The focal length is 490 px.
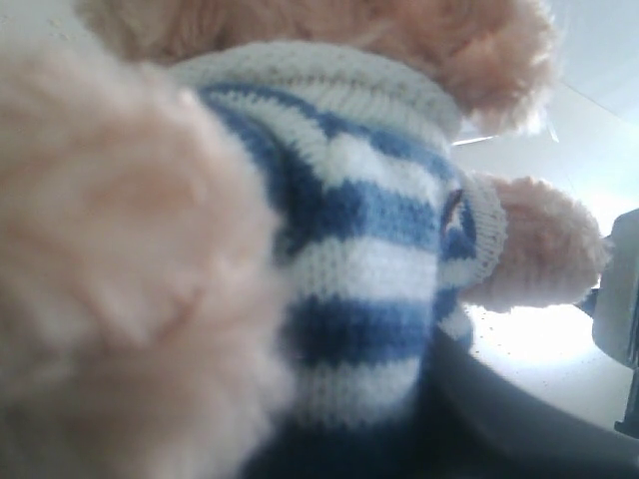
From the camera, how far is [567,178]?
872 millimetres

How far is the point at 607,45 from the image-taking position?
1.074 metres

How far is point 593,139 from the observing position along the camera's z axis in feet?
3.729

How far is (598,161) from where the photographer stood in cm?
107.7

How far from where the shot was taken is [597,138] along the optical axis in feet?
3.852

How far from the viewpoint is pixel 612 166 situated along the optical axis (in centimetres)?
114.0

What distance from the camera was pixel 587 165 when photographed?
99.6cm

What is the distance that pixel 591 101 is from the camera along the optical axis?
1328mm

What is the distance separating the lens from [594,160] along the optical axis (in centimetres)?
105.5
